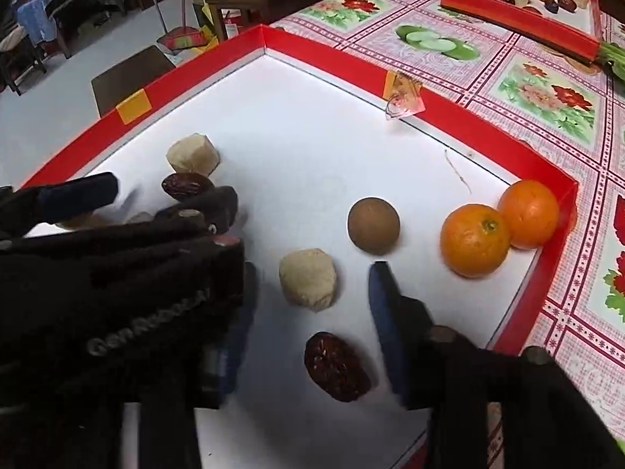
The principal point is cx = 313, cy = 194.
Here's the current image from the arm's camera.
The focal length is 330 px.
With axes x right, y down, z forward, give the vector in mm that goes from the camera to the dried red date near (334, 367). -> (8, 61, 101)
